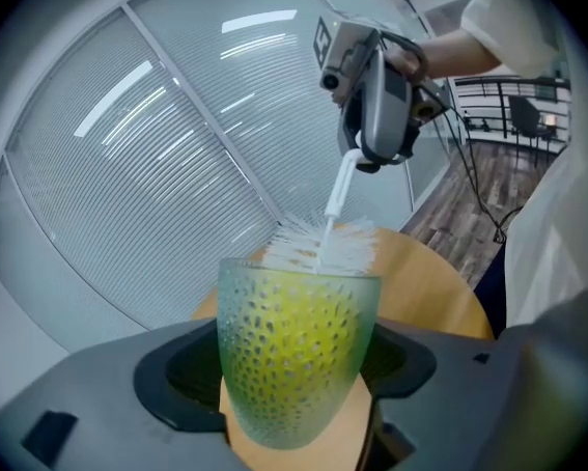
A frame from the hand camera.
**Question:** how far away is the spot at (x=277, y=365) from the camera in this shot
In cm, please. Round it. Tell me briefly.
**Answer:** Approximately 6 centimetres.

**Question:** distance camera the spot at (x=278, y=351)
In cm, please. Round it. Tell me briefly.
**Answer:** That's 6 centimetres.

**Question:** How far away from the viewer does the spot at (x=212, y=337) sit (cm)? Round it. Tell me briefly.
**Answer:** Maybe 8 centimetres.

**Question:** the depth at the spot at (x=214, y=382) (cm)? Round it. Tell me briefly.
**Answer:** It's about 8 centimetres away.

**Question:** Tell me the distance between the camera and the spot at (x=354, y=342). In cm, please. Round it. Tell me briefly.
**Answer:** That's 7 centimetres.

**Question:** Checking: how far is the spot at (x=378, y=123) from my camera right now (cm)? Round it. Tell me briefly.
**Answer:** Around 9 centimetres.

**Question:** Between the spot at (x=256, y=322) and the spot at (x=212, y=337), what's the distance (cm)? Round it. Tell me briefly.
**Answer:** My estimate is 4 centimetres.

